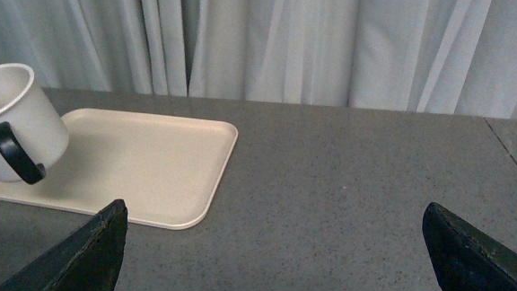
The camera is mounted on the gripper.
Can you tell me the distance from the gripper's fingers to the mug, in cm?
32.0 cm
